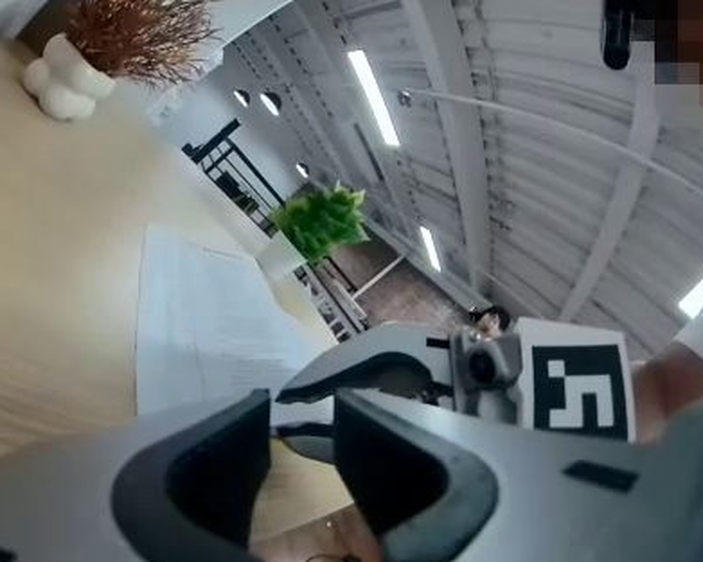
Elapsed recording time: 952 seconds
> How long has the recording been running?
The recording has been running for 952 seconds.
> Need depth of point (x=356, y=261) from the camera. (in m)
4.67
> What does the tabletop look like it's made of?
It looks like light-coloured wood, or a wood-look surface.
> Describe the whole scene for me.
The view is tilted and shows a light wooden table with a printed sheet of paper, a green plant in a white pot, and reddish-brown dried stems in a rounded white vase. Gripper jaws fill the bottom of the view, and another gripper with a black-and-white square marker is close by. Behind them is a large room with a pale ribbed ceiling and long bright lights.
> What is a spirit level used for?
A spirit level is used to check whether a surface is perfectly horizontal or vertical.
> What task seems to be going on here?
Handling paper with grippers
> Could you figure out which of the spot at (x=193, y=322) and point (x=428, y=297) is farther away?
point (x=428, y=297)
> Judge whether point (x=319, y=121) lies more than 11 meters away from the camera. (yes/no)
no
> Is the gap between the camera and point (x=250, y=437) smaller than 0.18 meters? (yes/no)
yes
